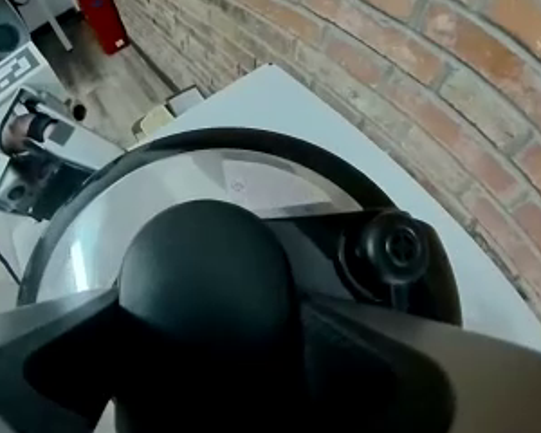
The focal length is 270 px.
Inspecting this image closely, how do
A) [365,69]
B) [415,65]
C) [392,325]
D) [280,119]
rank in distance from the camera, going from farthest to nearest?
[280,119] > [365,69] > [415,65] > [392,325]

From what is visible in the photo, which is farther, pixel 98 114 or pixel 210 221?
pixel 98 114

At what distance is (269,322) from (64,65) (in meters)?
2.280

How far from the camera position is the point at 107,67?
4.631 feet

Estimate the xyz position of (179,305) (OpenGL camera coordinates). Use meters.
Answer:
(-0.031, -0.032, -0.092)

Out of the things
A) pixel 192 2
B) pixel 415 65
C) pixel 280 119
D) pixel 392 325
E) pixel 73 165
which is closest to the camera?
pixel 392 325

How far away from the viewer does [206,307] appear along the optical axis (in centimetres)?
9.3

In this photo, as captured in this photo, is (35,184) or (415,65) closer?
(35,184)

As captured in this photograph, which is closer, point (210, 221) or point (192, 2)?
point (210, 221)

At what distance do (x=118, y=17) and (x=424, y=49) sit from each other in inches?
72.24

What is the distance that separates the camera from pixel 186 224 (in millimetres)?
98

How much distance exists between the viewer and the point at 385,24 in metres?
0.292

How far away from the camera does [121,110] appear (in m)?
1.306

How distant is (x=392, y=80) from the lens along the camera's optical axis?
13.66 inches

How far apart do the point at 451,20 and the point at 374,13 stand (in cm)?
10.2

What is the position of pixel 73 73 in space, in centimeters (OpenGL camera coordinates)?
(-135.4, 96.9, -140.3)

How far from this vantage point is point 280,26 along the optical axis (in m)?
0.428

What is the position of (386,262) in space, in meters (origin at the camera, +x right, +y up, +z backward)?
(0.051, -0.021, -0.122)

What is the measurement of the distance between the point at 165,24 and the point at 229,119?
74.6cm

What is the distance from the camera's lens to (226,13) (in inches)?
20.21

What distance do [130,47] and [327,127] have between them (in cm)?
175.3

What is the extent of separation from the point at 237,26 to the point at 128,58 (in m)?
1.386

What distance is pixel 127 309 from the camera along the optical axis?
9.0 cm
